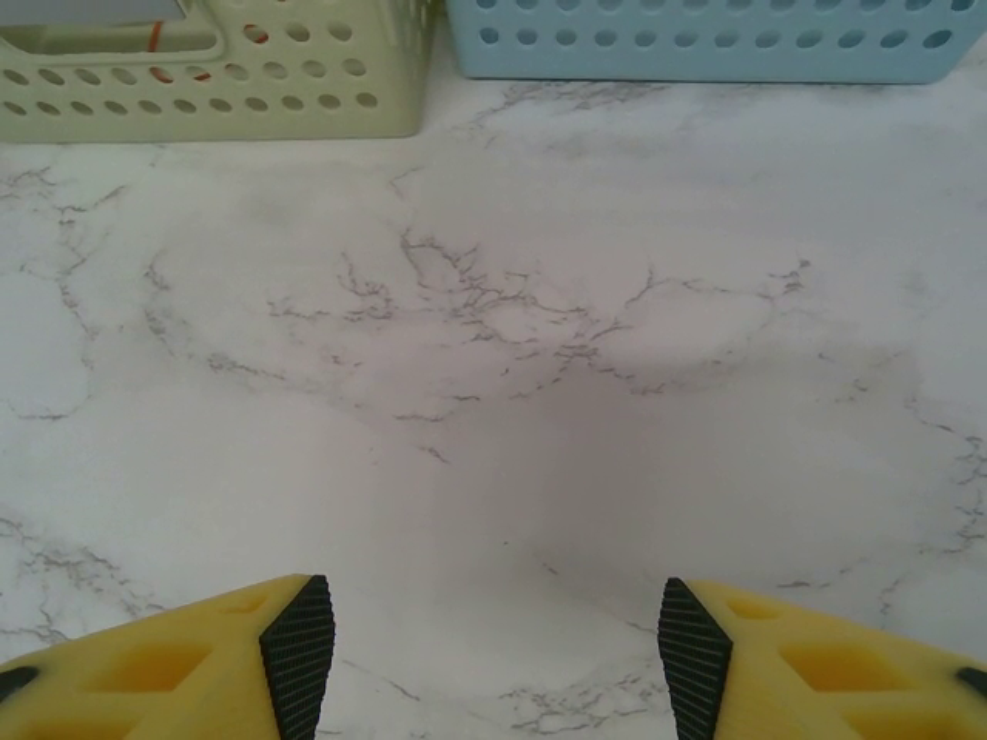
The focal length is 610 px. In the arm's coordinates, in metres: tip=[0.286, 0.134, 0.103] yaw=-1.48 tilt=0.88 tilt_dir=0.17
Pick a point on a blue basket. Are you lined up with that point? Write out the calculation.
Blue basket: pixel (512, 39)
Going straight down, the gripper lands at: (527, 624)
Gap right in the image ≈ -0.001 m
Gap up in the image ≈ 0.204 m
Image right, in the arm's axes = (cos(yaw), sin(yaw)) = (cos(-1.48), sin(-1.48)) = (0.091, -0.996)
Image up, in the arm's axes = (-sin(yaw), cos(yaw)) = (0.996, 0.091)
Move = gap right × image right + gap up × image up = -0.001 × (0.091, -0.996) + 0.204 × (0.996, 0.091) = (0.203, 0.020) m
Target = tip + move = (0.286, 0.134) + (0.203, 0.020) = (0.489, 0.154) m
Length of the move = √(0.203² + 0.020²) = 0.204 m
Lined up (within 0.02 m)? 0.204 ≥ 0.02, so no
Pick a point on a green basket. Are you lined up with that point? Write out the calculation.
Green basket: pixel (249, 68)
Going straight down, the gripper lands at: (527, 624)
Gap right in the image ≈ -0.093 m
Gap up in the image ≈ 0.181 m
Image right, in the arm's axes = (cos(yaw), sin(yaw)) = (cos(-1.48), sin(-1.48)) = (0.091, -0.996)
Image up, in the arm's axes = (-sin(yaw), cos(yaw)) = (0.996, 0.091)
Move = gap right × image right + gap up × image up = -0.093 × (0.091, -0.996) + 0.181 × (0.996, 0.091) = (0.172, 0.109) m
Target = tip + move = (0.286, 0.134) + (0.172, 0.109) = (0.458, 0.243) m
Length of the move = √(0.172² + 0.109²) = 0.204 m
Lined up (within 0.02 m)? 0.204 ≥ 0.02, so no
